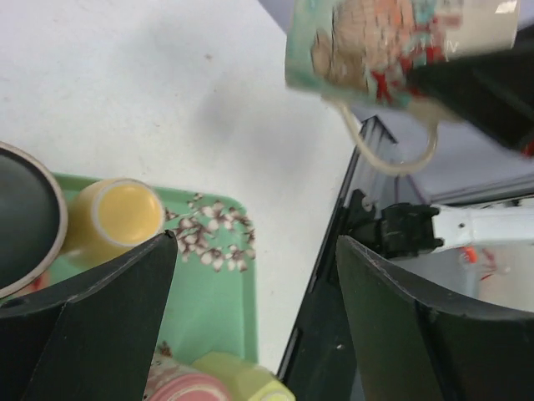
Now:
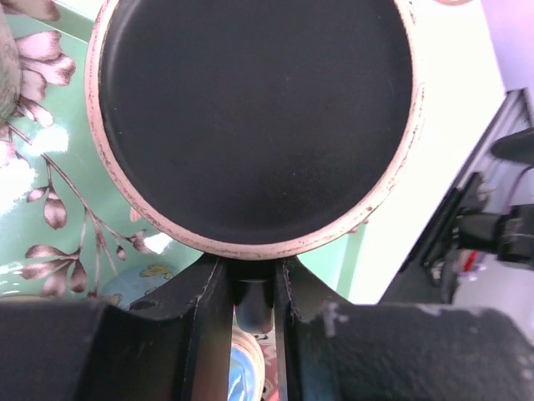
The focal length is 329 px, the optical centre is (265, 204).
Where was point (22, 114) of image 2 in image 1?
out of view
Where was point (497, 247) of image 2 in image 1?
[382, 247]
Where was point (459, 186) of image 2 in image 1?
[345, 205]
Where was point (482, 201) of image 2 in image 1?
[371, 211]
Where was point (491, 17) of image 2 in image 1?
hidden
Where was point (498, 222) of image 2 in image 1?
[376, 226]
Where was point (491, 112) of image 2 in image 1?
[354, 139]
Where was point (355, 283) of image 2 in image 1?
[266, 313]
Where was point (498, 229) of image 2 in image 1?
[378, 232]
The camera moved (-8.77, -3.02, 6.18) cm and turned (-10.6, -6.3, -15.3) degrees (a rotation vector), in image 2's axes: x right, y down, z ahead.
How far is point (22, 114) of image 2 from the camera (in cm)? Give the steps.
In image 1: out of view, so can't triangulate
Estimated depth ≈ 20.5 cm
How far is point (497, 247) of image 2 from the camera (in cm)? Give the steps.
In image 1: (382, 247)
Lens distortion: small
Corrected for the turn = (382, 247) rotated by (10.6, 6.3, 15.3) degrees = (414, 222)
Disparity in x = 414 - 497 = -83 px
Pixels from centre = 414 - 265 = 149 px
Depth = (focal length × move right - pixels from centre × move ahead) / disparity = (329 × (-8.77) - 149 × 6.18) / (-83) = (-2885.33 - 920.82) / (-83) = -3806.15 / (-83) = 45.9 cm
